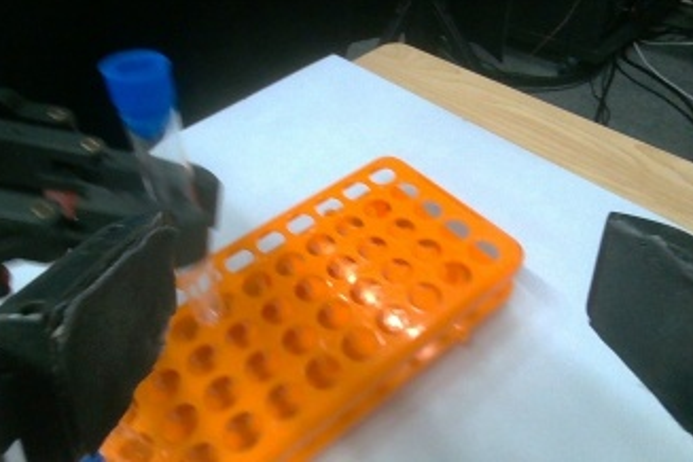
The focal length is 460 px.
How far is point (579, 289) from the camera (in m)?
0.289
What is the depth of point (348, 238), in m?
0.281
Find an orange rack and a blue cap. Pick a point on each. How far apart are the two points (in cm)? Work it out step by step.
Orange rack: pixel (361, 285), depth ≈ 25.8 cm
Blue cap: pixel (136, 70), depth ≈ 11.7 cm
Difference across the image ≈ 10.2 cm
Depth difference = 25.8 - 11.7 = 14.1 cm
Straight-line distance = √(difference across the image² + depth difference²) = √(10.2² + 14.1²) = 17.4 cm
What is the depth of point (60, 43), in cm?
74.8
